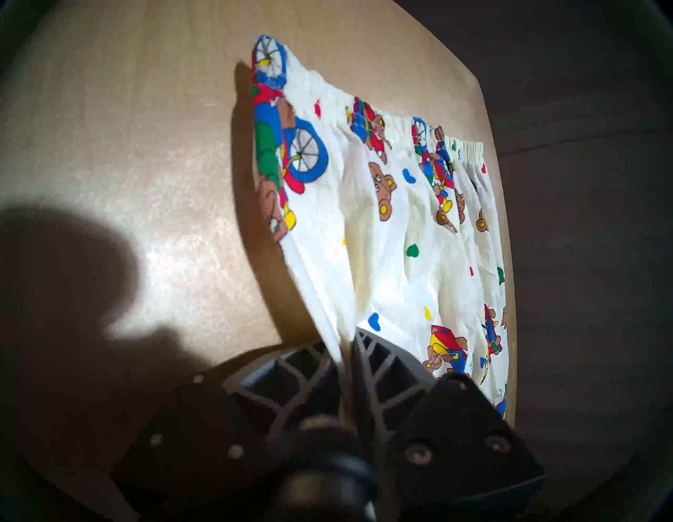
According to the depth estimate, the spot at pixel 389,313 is 13.9 centimetres from the camera.
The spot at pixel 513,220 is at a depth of 85.8 centimetres.
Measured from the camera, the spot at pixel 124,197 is 6.2 centimetres away.
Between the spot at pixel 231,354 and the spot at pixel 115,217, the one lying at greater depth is the spot at pixel 231,354.
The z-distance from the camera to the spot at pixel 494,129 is 81.5 centimetres.
